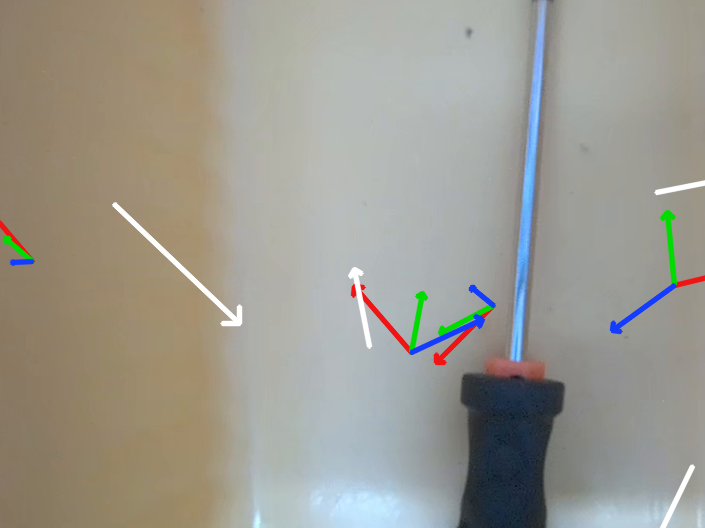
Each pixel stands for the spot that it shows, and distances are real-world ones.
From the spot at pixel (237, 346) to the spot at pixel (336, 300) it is 1.2 inches.
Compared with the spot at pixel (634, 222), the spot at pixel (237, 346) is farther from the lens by 1.1 inches.
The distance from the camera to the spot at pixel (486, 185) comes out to 5.4 inches.
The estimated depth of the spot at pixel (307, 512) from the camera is 5.8 inches.
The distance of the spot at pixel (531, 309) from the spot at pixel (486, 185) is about 1.3 inches.
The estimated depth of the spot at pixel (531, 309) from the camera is 5.2 inches.
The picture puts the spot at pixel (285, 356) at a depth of 5.9 inches.
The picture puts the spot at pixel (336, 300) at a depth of 5.8 inches.
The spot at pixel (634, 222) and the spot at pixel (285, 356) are 4.0 inches apart.
